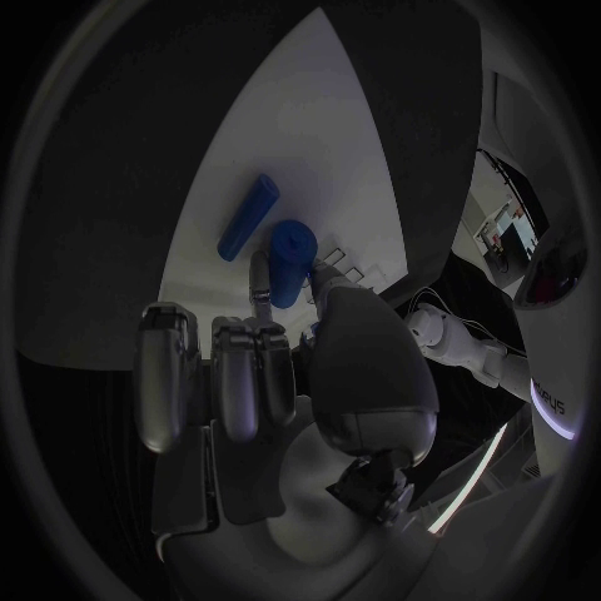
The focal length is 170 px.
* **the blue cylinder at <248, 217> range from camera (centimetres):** 8.7
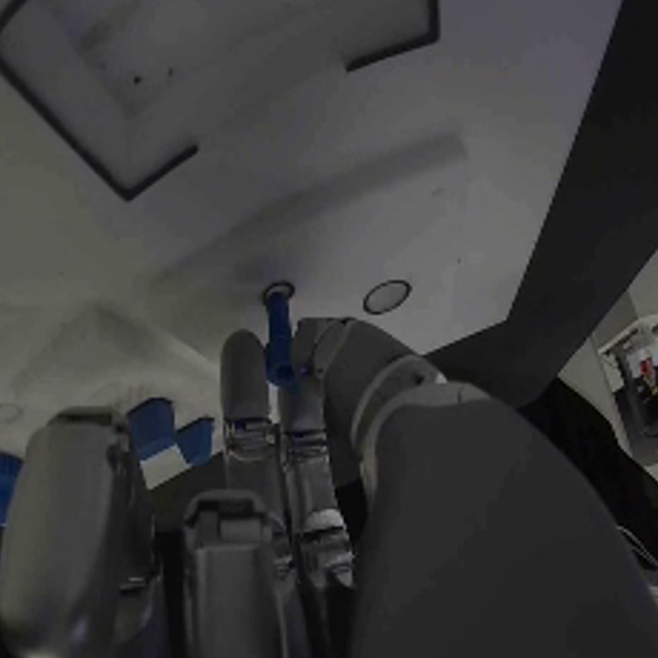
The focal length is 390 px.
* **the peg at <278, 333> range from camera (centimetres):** 13.9
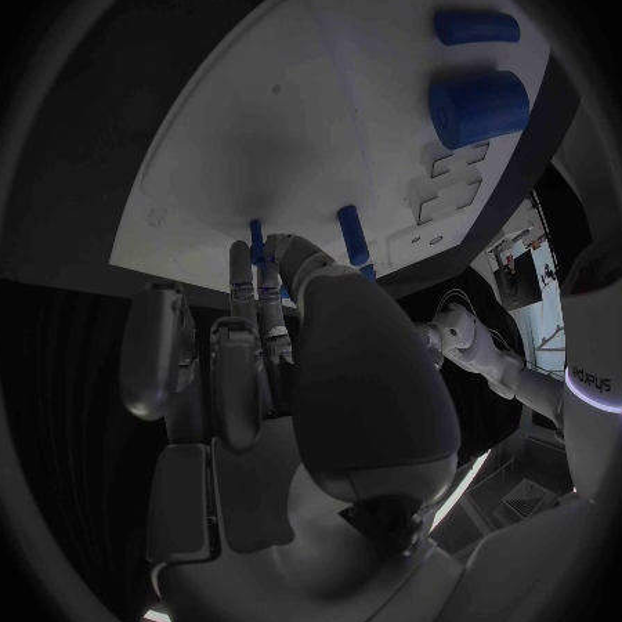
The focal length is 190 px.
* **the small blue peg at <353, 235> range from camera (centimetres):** 12.9
